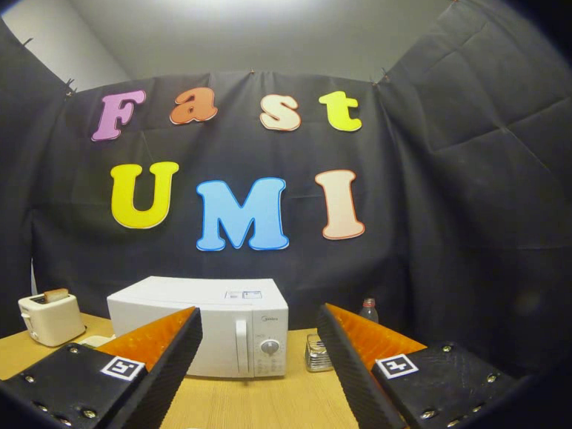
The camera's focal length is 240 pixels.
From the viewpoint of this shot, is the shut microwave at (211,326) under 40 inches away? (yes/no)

yes

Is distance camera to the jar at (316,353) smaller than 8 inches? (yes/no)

no

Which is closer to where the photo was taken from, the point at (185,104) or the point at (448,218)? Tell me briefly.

The point at (448,218).

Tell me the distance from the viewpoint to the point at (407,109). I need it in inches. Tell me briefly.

Close to 32.5 inches.

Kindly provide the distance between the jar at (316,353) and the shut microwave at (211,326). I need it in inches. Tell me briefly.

~10.5 inches

